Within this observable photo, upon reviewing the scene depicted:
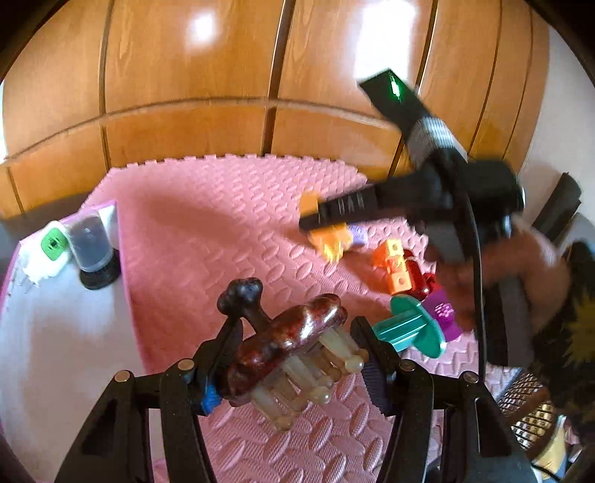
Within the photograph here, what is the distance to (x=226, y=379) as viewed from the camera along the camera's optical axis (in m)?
0.076

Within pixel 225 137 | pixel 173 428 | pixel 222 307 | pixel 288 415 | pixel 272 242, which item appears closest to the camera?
pixel 173 428

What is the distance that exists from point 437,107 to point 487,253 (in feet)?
2.250

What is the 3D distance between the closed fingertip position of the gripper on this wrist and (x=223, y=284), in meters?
0.108

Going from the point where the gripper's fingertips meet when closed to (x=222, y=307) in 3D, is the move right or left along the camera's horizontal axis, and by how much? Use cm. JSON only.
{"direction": "left", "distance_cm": 3.7}

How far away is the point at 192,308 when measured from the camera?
0.185 m

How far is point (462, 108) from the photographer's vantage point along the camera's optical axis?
0.493m

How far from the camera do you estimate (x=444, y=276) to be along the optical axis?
128 millimetres

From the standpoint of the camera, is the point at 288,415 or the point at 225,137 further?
the point at 225,137

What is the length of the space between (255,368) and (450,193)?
0.385 feet

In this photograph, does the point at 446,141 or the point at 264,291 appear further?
the point at 264,291

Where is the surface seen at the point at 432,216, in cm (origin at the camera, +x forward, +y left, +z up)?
(10.6, -7.3, 2.3)

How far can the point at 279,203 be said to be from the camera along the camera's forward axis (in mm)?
336

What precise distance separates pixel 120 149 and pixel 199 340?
1.547ft

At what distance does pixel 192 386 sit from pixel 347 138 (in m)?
0.593

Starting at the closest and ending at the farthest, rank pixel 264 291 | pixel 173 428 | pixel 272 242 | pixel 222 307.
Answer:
pixel 173 428, pixel 222 307, pixel 264 291, pixel 272 242

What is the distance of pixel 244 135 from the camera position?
44.2cm

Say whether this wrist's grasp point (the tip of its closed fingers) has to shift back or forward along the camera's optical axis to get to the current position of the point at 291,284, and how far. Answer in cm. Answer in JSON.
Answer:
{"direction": "forward", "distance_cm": 9.8}

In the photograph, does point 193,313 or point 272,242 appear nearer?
point 193,313

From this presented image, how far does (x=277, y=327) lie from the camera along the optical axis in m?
0.087

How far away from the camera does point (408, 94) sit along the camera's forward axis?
9.6 cm

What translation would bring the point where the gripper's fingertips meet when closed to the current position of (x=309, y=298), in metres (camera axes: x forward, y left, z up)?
(0.089, -0.013, -0.003)

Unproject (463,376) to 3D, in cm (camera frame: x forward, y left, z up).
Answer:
(6.3, -6.6, -4.6)

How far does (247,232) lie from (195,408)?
23.2 cm

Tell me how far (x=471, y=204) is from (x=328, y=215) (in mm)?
86

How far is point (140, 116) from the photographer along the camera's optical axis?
0.320 metres

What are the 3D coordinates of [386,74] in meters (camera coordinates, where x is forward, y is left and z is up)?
(0.102, -0.058, 0.119)
